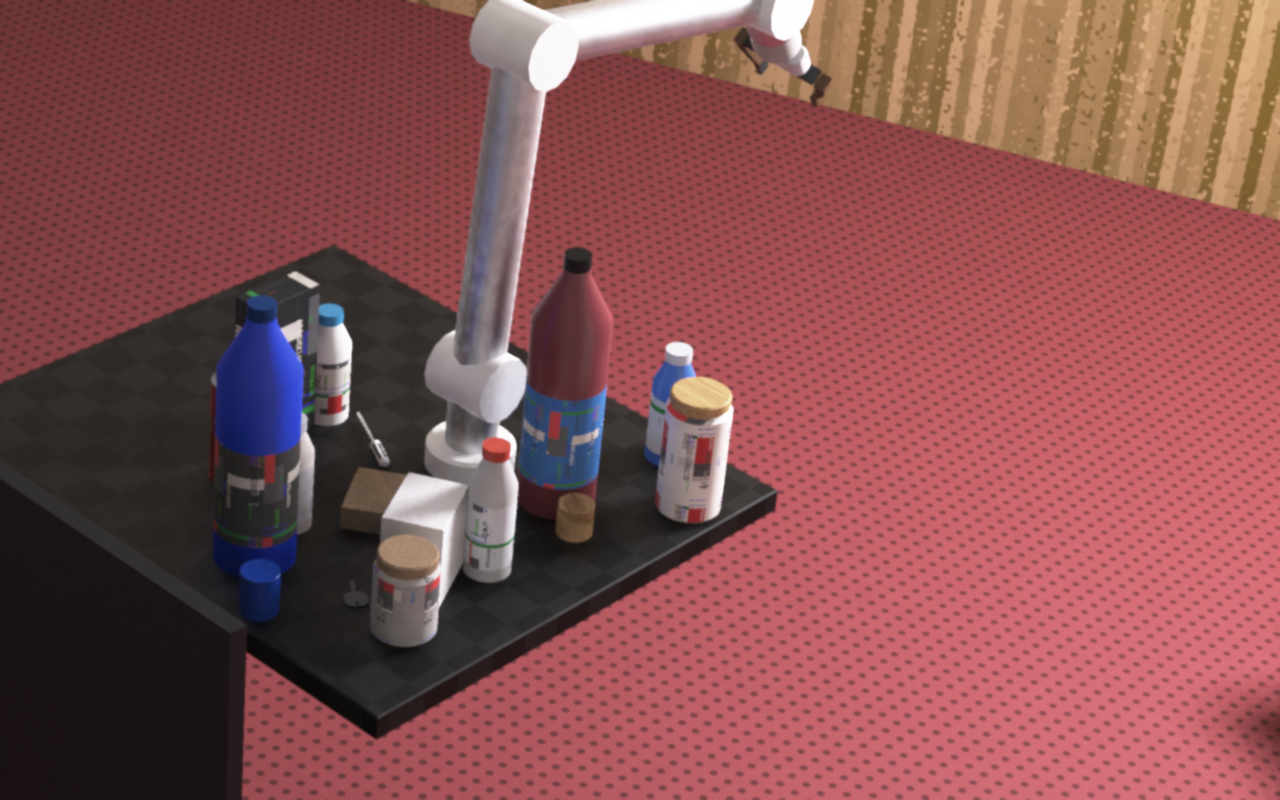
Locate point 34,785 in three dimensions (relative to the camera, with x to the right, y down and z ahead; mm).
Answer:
(-618, 393, 3028)

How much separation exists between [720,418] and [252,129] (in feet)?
8.817

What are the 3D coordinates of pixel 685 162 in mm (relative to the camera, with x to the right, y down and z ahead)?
(88, -462, 5773)

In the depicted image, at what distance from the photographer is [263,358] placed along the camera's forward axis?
300.1cm

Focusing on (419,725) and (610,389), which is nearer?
(419,725)

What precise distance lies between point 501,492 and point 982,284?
8.224ft

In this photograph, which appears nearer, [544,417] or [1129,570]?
[544,417]

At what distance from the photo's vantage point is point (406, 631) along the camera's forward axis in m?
3.030

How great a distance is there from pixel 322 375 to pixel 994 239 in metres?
2.504

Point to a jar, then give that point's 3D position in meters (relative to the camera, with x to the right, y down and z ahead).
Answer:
(694, 450), at (0.059, 0.055, 3.231)

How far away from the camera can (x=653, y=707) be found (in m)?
4.294

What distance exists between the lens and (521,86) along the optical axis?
3.094 metres

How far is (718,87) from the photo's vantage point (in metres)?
6.073

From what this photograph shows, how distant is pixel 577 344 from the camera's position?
124.19 inches

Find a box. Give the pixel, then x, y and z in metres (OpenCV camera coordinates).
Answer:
(369, 499), at (-0.293, 0.108, 3.221)

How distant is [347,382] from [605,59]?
9.360 ft

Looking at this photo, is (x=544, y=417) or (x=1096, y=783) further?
(x=1096, y=783)

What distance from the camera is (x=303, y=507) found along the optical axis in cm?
318.7

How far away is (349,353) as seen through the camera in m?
3.360
